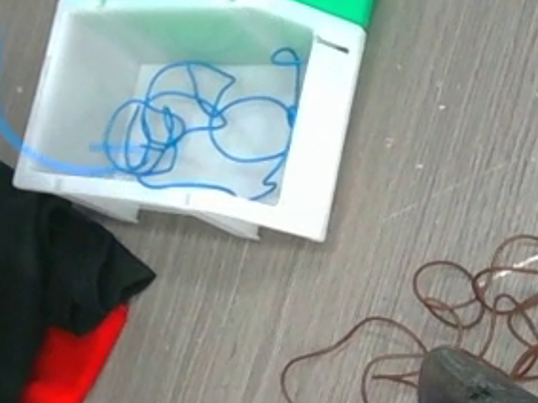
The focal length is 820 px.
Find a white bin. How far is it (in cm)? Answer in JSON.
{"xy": [124, 35], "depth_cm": 49.8}
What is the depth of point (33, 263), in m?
0.521
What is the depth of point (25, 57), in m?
0.614
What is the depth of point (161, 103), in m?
0.531
